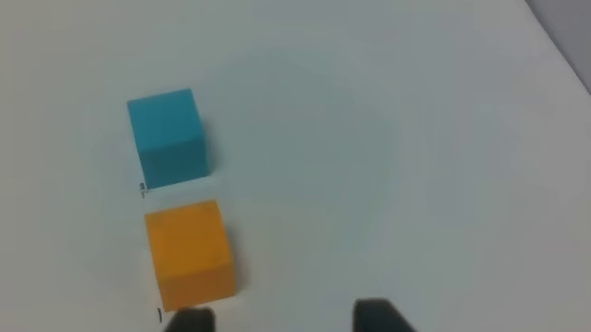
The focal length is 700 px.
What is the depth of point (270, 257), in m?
0.42
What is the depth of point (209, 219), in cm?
38.3
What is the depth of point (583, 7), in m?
0.50
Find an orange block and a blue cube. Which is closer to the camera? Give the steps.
Orange block: at (191, 255), depth ~ 36.9 cm
Blue cube: at (165, 119), depth ~ 42.6 cm
Comparison: 36.9 < 42.6
Closer: orange block
